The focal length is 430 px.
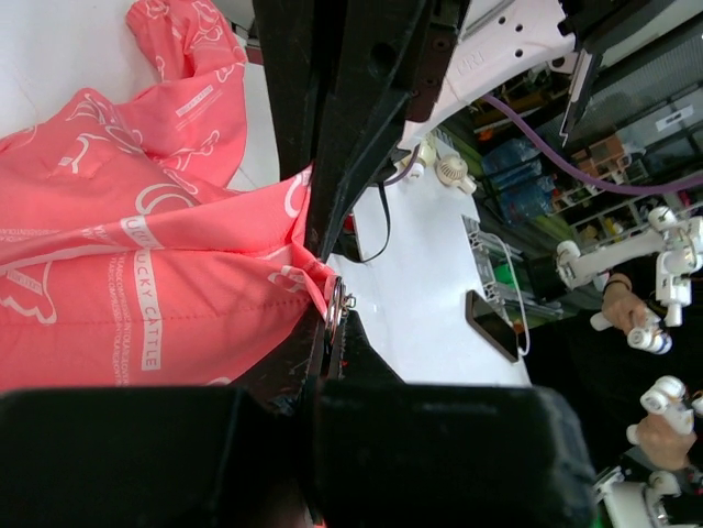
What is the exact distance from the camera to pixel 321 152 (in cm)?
13.2

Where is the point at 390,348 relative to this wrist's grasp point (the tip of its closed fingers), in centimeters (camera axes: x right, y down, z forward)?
(5.9, 9.2, 43.6)

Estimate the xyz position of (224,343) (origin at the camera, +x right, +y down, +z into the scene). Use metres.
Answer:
(-0.043, 0.025, 0.145)

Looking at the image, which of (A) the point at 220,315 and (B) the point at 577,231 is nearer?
(A) the point at 220,315

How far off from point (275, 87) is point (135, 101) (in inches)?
11.73

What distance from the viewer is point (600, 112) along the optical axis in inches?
153.69

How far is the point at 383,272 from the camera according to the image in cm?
64.3

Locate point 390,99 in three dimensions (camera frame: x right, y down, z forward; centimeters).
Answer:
(1.4, -6.0, 15.3)

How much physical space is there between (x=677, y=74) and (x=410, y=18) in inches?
189.48

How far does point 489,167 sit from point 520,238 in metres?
0.694

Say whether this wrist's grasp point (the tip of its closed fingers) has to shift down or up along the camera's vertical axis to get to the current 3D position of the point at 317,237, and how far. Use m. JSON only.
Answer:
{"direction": "up", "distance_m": 0.027}

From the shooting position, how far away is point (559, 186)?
163.40 inches

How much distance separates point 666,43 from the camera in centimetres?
336.9

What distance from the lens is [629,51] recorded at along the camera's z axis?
11.573 ft

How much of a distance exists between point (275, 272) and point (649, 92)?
15.878 ft

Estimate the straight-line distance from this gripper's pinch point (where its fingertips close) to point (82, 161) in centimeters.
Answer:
12.9

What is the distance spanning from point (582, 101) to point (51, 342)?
76.5 cm

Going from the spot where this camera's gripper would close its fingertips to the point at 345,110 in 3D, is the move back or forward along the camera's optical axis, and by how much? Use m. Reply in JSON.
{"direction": "back", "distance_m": 0.025}

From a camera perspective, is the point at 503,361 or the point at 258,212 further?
the point at 503,361

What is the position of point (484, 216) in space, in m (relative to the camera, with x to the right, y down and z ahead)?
(1.069, -0.416, 3.457)

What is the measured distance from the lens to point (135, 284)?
13.9 cm

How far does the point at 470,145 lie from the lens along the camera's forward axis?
386.8 cm

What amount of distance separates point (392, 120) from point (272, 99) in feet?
0.204

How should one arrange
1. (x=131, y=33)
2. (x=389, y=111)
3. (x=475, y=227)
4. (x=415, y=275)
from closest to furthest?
(x=389, y=111)
(x=131, y=33)
(x=415, y=275)
(x=475, y=227)

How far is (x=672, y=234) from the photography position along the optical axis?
36.45 inches

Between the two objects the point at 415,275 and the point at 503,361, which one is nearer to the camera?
the point at 415,275

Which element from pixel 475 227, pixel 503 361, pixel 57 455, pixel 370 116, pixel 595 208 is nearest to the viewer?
pixel 57 455
